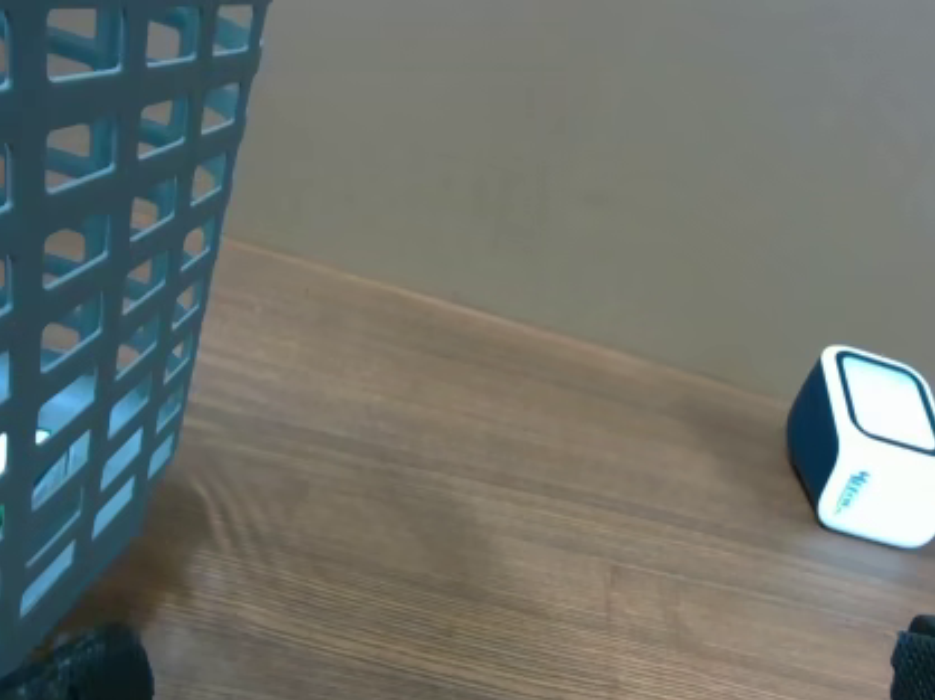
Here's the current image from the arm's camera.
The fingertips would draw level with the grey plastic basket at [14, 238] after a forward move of 7.6 centimetres.
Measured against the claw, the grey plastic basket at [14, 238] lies left.
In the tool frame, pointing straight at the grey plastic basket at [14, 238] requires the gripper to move up.
